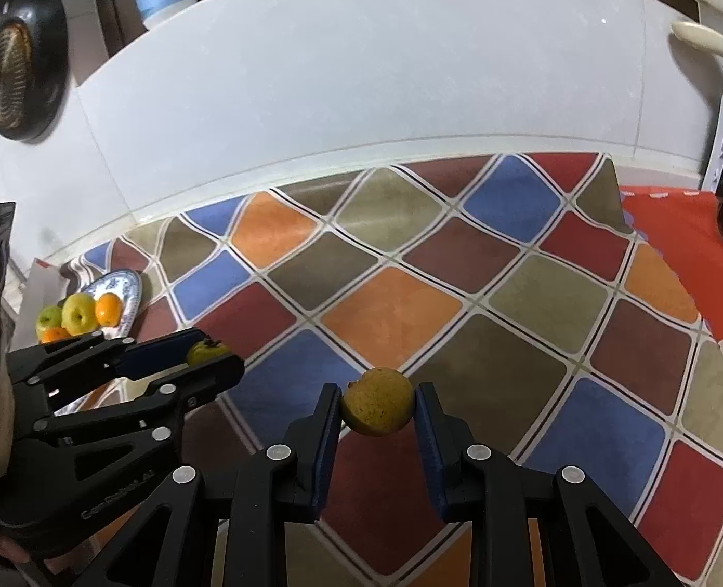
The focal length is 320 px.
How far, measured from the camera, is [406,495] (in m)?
0.122

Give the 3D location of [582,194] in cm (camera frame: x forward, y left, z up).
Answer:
(22.7, -19.6, 9.1)

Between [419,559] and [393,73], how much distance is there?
316mm

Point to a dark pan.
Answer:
(20, 78)

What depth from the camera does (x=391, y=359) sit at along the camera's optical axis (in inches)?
6.95

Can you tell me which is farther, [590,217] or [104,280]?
[104,280]

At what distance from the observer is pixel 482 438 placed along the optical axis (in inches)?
5.26

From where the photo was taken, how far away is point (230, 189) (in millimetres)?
288

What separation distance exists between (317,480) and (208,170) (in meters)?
0.311

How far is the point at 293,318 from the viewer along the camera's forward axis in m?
0.215

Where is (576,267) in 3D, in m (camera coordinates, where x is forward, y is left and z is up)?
(0.195, -0.156, 0.021)

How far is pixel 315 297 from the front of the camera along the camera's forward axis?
22.5cm

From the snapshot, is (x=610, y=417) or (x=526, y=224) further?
(x=526, y=224)

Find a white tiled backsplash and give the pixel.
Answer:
[373,78]

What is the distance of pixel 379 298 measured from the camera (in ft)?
0.697

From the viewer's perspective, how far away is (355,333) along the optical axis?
0.640ft

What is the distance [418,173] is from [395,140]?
0.044 m

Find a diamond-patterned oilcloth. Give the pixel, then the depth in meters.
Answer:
(425, 302), 0.202 meters

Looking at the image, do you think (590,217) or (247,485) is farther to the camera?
(590,217)

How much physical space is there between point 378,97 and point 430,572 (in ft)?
1.032
